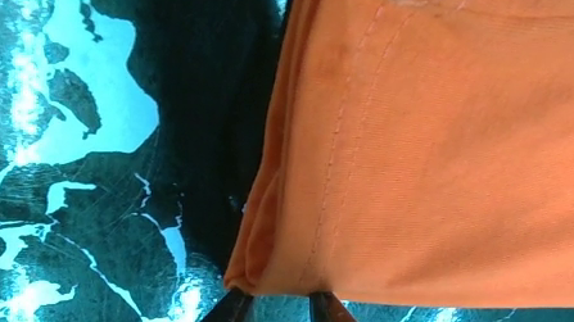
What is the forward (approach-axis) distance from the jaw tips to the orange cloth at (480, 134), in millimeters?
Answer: 18mm.
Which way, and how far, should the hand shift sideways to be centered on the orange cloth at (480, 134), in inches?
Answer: Right 2.0in.
